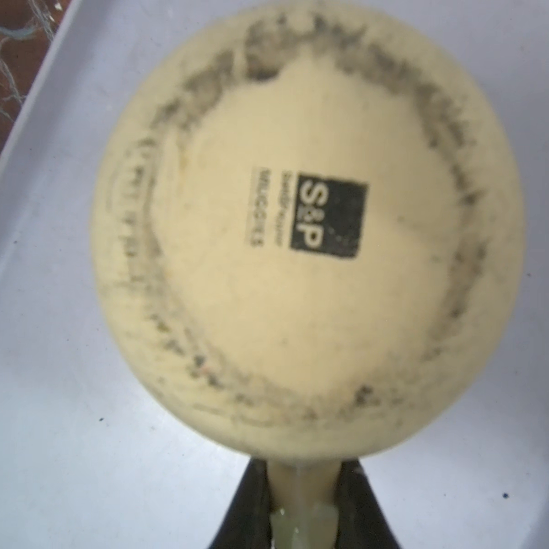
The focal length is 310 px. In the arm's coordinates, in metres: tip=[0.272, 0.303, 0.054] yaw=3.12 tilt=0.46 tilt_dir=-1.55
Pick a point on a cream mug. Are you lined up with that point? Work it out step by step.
Cream mug: at (306, 228)
Where the gripper would land: (295, 453)
Error right in the picture ≈ 0.002 m
Error up in the picture ≈ 0.058 m
Picture right, in the arm's axes = (cos(yaw), sin(yaw)) = (cos(3.12), sin(3.12)) = (-1.000, 0.022)
Picture up, in the arm's axes = (-sin(yaw), cos(yaw)) = (-0.022, -1.000)
Move = error right × picture right + error up × picture up = 0.002 × (-1.000, 0.022) + 0.058 × (-0.022, -1.000) = (-0.003, -0.058) m
Goal = tip + move = (0.272, 0.303) + (-0.003, -0.058) = (0.269, 0.245) m
Distance to move = √((-0.003)² + (-0.058)²) = 0.058 m
Lined up (within 0.02 m)? 0.058 ≥ 0.02, so no
